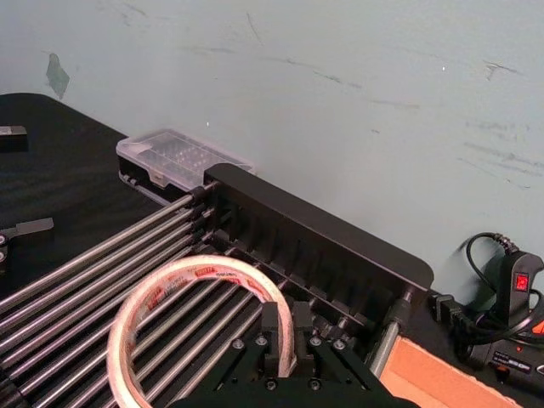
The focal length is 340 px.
The spot at [365, 52] from the spot at [158, 378], distance?
(a) 31.0cm
(b) 67.3cm
-> a
Which one is farther, camera-wise: the spot at [260, 176] or the spot at [55, 365]?
(a) the spot at [55, 365]
(b) the spot at [260, 176]
-> b
Quick one: depth of the spot at [69, 291]?
(a) 5.5cm
(b) 22.9cm
(c) 2.7cm
(d) 11.2cm
-> b
